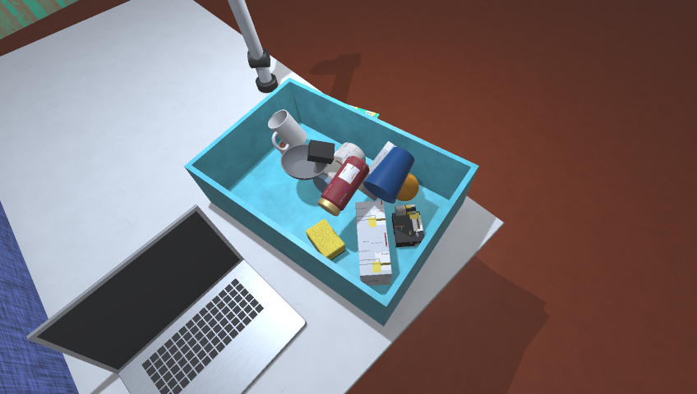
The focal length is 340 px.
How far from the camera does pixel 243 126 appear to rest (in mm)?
942

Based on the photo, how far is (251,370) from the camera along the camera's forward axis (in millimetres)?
739

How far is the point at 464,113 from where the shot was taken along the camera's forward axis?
196.7 centimetres

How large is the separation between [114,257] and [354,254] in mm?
647

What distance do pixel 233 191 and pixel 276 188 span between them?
127 mm

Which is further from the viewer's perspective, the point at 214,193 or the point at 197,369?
the point at 214,193

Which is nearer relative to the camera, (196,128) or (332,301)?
(332,301)

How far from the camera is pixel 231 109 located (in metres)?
1.206

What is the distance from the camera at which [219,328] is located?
31.10 inches

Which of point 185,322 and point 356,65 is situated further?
point 356,65

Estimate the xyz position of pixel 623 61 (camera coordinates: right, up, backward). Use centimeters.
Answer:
(171.0, 84.1, -212.4)

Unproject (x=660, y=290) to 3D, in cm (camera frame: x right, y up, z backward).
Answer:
(125.8, -37.6, -137.8)

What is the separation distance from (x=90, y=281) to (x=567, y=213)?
1830mm

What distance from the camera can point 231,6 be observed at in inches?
37.60

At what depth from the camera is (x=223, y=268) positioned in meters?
0.844

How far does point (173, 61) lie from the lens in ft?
4.528

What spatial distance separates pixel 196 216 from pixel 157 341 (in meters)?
0.315
